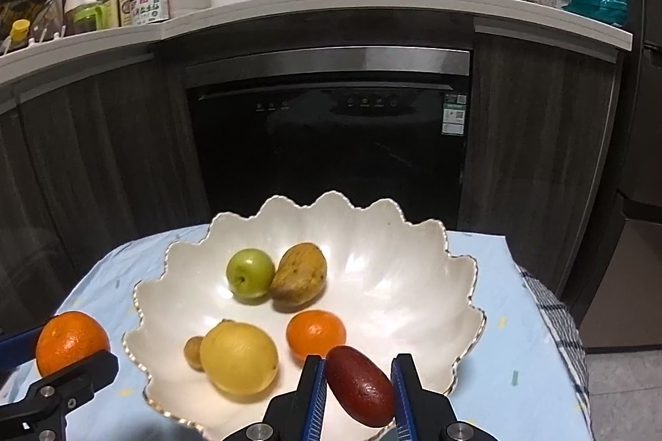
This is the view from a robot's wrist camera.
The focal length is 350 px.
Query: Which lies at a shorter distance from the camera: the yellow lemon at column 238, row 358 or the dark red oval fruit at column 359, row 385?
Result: The dark red oval fruit sits closer.
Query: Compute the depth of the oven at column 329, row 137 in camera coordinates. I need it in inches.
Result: 27.1 in.
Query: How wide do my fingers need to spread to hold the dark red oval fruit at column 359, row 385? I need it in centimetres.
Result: Around 1.7 cm across.
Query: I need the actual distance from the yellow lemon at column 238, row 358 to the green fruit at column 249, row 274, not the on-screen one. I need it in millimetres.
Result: approx 109 mm
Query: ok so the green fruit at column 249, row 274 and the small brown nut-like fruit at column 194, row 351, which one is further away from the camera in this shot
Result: Farther: the green fruit
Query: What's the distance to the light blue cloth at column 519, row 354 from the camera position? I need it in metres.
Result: Approximately 0.279 m.
